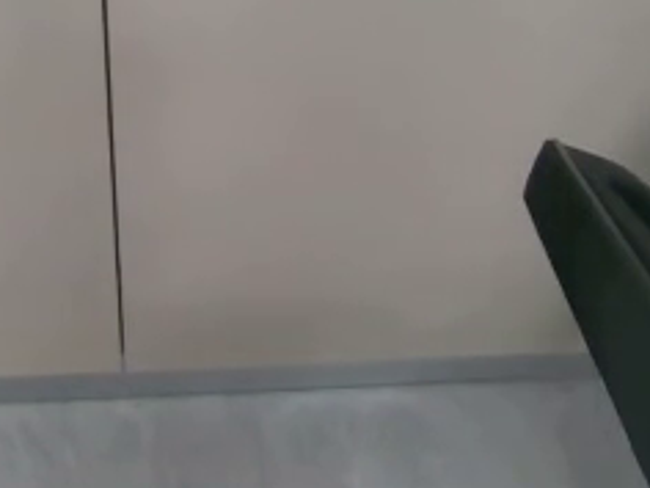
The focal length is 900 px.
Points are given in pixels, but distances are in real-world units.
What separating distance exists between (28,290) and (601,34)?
41.9 cm

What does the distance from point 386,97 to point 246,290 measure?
0.193m

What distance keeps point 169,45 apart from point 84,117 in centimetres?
7.3

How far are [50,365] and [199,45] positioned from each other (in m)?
0.320

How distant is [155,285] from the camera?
0.664m

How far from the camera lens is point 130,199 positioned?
600 mm

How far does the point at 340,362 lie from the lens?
0.779 metres

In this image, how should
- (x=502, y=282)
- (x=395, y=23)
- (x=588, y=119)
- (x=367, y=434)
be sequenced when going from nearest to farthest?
1. (x=395, y=23)
2. (x=588, y=119)
3. (x=502, y=282)
4. (x=367, y=434)

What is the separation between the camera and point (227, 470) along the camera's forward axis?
0.802m

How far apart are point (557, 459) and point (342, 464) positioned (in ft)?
0.641

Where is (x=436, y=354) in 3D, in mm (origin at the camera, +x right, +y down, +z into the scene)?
(88, 92, 792)

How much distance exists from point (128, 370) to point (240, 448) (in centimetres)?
14.5

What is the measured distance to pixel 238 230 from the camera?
64.1 centimetres

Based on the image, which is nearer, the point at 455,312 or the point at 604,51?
the point at 604,51

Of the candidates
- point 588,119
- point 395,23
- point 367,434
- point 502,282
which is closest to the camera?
point 395,23

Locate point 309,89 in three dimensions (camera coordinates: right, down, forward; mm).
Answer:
(-12, -96, 566)

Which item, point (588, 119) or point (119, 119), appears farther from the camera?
point (588, 119)

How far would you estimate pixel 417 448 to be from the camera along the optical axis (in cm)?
85.3

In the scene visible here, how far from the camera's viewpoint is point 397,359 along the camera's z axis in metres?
0.792

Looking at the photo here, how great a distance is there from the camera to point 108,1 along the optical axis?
487 mm

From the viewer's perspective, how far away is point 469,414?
0.885 meters

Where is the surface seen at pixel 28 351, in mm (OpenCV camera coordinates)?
(-235, 86, 688)
